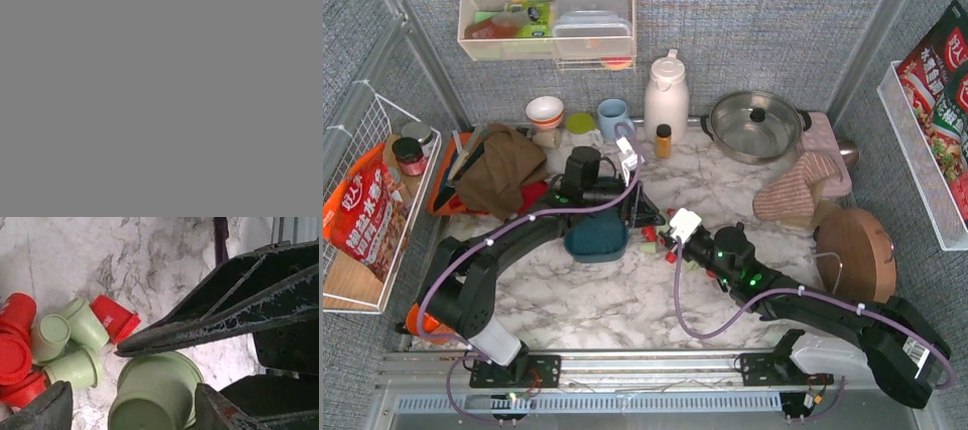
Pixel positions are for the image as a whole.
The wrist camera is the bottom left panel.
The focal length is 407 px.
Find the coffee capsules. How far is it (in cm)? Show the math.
Position in the image: (4, 357)
Endpoints: (2, 332), (7, 385)
Apparent size = sqrt((7 - 2)^2 + (385 - 332)^2) = 53 px
Actual size: about 3.7 cm
Depth = focal length * actual size / apparent size = 407 * 3.7 / 53 = 28.4 cm
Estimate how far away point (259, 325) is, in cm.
15.0
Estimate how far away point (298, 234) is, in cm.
63.1
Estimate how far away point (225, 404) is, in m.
0.119
